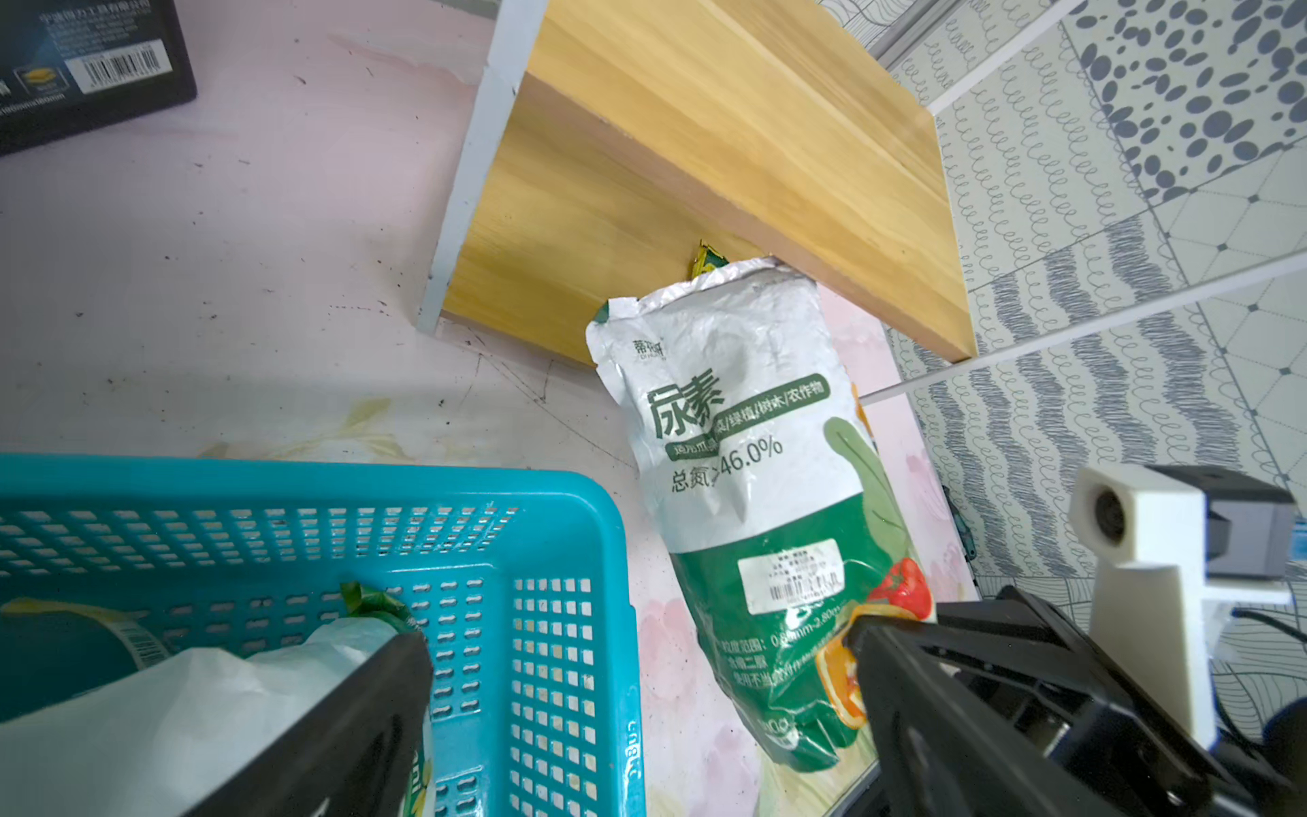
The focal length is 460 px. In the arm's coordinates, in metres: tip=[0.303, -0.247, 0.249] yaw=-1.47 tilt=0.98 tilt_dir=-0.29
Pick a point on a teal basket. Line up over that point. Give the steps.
Teal basket: at (566, 496)
Going straight down, the gripper lands at: (460, 625)
Error right in the picture ≈ 0.025 m
Error up in the picture ≈ 0.057 m
Picture right, in the arm's axes = (cos(yaw), sin(yaw)) = (cos(-1.47), sin(-1.47)) = (0.101, -0.995)
Picture up, in the arm's axes = (-sin(yaw), cos(yaw)) = (0.995, 0.101)
Move = error right × picture right + error up × picture up = 0.025 × (0.101, -0.995) + 0.057 × (0.995, 0.101) = (0.059, -0.019) m
Goal = tip + move = (0.303, -0.247) + (0.059, -0.019) = (0.362, -0.266) m
Distance to move = √(0.059² + (-0.019)²) = 0.062 m
Lined up before moving (within 0.02 m)? 0.062 ≥ 0.02, so no
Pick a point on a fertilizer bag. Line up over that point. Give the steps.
Fertilizer bag: at (749, 453)
Going straight down, the gripper lands at: (460, 625)
Error right in the picture ≈ 0.070 m
Error up in the picture ≈ 0.061 m
Picture right, in the arm's axes = (cos(yaw), sin(yaw)) = (cos(-1.47), sin(-1.47)) = (0.101, -0.995)
Picture up, in the arm's axes = (-sin(yaw), cos(yaw)) = (0.995, 0.101)
Move = error right × picture right + error up × picture up = 0.070 × (0.101, -0.995) + 0.061 × (0.995, 0.101) = (0.068, -0.063) m
Goal = tip + move = (0.303, -0.247) + (0.068, -0.063) = (0.371, -0.310) m
Distance to move = √(0.068² + (-0.063)²) = 0.093 m
Lined up before moving (within 0.02 m)? 0.093 ≥ 0.02, so no
